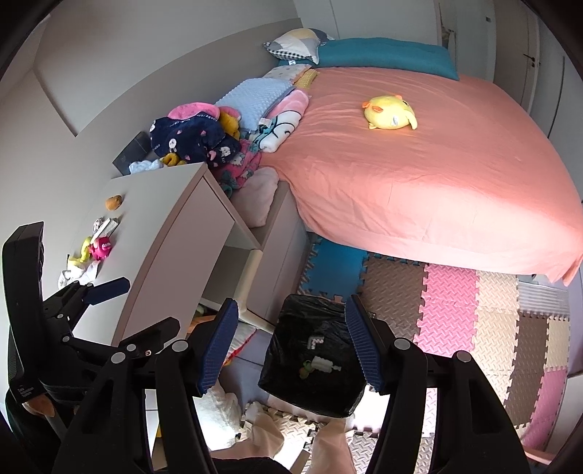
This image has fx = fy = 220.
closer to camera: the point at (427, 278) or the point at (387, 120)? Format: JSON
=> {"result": "point at (387, 120)"}
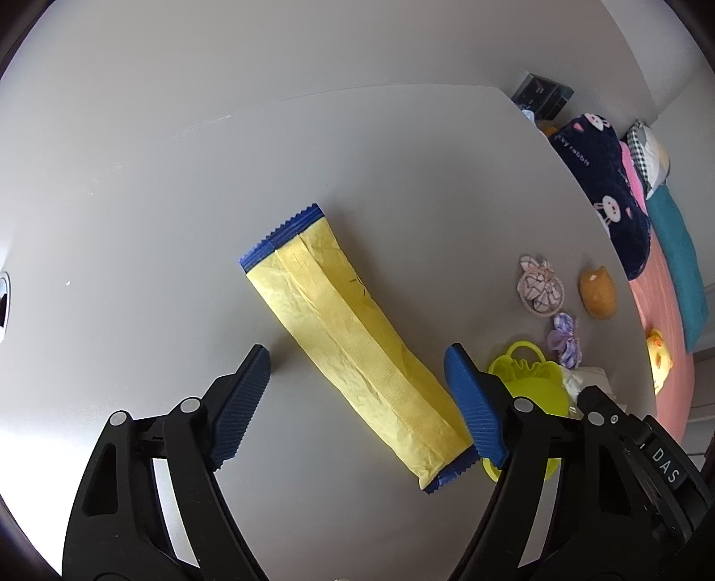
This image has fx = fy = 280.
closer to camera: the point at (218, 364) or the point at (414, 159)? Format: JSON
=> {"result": "point at (218, 364)"}
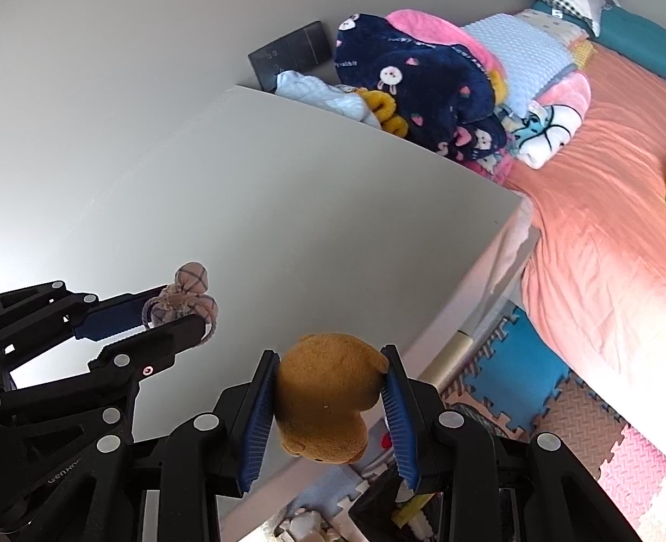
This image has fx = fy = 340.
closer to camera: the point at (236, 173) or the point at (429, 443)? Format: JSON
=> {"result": "point at (429, 443)"}
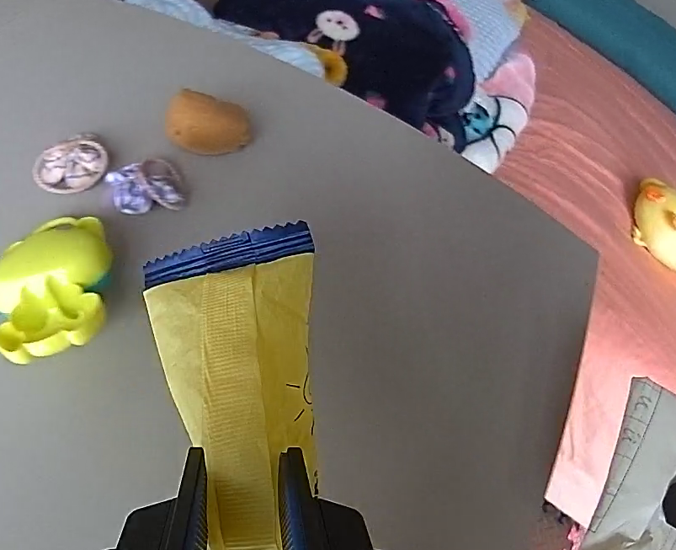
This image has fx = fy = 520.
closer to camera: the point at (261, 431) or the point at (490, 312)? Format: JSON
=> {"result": "point at (261, 431)"}
